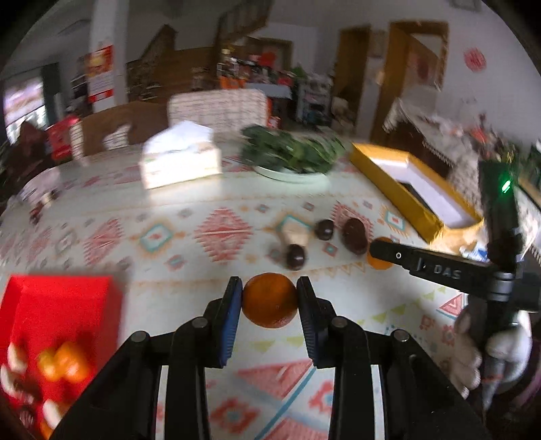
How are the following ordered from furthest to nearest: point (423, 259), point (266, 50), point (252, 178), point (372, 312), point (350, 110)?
1. point (266, 50)
2. point (350, 110)
3. point (252, 178)
4. point (372, 312)
5. point (423, 259)

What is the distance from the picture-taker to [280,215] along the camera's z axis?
0.970 feet

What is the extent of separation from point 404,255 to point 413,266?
0.028 metres

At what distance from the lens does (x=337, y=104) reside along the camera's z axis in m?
3.099

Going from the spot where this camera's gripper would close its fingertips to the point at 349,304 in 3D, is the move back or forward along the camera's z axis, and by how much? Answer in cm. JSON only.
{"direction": "forward", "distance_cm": 6.4}

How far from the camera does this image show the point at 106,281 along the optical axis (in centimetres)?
15.0

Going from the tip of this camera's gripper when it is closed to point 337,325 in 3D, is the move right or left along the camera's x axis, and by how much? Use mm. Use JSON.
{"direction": "right", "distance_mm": 28}

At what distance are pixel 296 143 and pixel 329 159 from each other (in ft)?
0.231

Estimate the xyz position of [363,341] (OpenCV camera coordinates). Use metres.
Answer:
(0.035, 0.042, 0.063)

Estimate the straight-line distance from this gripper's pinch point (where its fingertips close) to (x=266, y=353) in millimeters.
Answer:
76

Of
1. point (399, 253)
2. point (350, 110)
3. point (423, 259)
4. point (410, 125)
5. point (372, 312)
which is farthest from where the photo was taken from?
point (350, 110)

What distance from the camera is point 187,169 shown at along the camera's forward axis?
0.333 metres

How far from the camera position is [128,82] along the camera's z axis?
1944 mm

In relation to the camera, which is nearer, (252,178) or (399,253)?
(399,253)

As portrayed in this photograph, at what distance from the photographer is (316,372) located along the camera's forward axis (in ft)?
0.467

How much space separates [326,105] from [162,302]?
4136mm

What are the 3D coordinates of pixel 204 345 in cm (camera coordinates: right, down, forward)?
(-2.5, 4.5, 6.8)

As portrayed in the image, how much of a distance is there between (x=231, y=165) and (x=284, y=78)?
262.5 cm

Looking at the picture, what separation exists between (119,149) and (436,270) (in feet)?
2.502

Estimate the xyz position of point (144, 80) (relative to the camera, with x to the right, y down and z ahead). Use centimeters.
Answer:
(-213.7, -252.8, 238.3)

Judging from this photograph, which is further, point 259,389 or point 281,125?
point 281,125

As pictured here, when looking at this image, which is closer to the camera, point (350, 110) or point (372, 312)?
point (372, 312)

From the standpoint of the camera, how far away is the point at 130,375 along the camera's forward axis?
0.043 meters

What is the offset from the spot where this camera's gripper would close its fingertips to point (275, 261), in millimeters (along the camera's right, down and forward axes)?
(7, 2, 103)

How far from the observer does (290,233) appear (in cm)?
24.2

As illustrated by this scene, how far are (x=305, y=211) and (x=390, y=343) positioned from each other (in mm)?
256

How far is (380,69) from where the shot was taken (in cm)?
181.9
